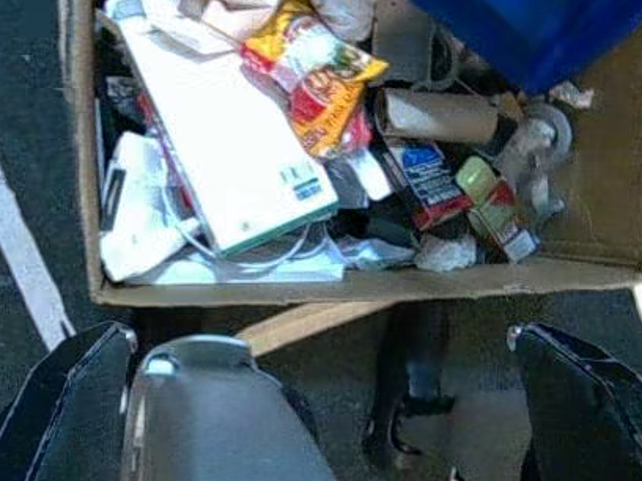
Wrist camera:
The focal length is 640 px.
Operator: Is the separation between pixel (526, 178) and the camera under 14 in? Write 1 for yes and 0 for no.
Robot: 0
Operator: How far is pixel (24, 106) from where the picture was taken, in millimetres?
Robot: Approx. 599 mm.
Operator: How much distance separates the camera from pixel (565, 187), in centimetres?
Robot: Approx. 65.9 cm.
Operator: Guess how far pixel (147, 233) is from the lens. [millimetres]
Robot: Approx. 499 mm.
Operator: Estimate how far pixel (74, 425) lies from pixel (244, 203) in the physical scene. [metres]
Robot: Approx. 0.426 m.
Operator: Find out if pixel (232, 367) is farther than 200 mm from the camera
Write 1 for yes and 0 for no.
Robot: 1
